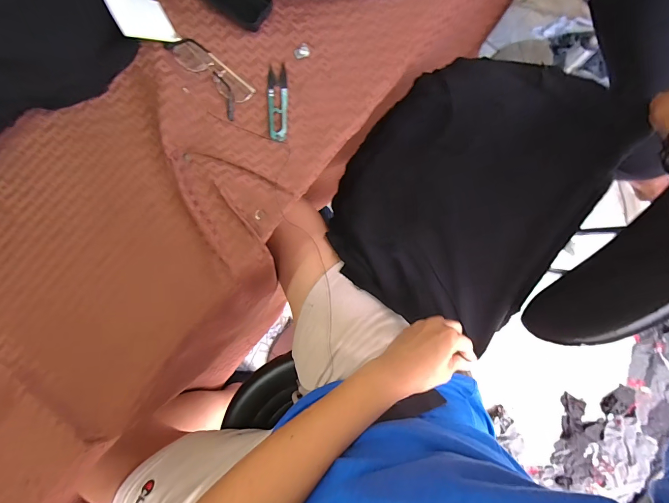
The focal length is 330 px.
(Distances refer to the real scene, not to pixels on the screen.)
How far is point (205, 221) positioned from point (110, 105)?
20.1 centimetres

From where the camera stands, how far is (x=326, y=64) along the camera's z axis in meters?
0.430

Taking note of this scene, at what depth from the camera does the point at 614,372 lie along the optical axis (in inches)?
37.73

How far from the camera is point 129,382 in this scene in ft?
1.288

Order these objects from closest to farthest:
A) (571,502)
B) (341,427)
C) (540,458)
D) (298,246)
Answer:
(571,502)
(341,427)
(298,246)
(540,458)

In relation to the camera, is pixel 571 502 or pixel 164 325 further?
pixel 164 325

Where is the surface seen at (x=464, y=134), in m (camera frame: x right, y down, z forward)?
(0.197, -0.177, 0.505)

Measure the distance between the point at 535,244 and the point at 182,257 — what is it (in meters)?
0.465

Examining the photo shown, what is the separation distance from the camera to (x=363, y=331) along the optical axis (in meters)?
0.484

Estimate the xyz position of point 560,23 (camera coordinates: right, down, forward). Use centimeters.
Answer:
(73.4, -73.9, 108.0)

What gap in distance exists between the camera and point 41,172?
422mm

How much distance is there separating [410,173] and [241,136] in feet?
0.814

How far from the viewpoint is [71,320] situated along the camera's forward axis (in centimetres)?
40.2

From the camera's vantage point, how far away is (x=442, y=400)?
1.366 feet

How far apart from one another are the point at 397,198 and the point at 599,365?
3.082 feet

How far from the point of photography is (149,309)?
404 mm

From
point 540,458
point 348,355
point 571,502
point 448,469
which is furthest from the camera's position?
point 540,458

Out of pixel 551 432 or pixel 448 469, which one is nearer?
pixel 448 469

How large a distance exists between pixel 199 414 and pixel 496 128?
0.775m

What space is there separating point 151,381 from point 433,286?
38.4cm

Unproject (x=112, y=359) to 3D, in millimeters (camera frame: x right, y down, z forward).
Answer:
(-266, 129, 399)

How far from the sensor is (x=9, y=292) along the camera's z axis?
1.334ft

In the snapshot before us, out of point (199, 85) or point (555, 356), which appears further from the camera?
point (555, 356)
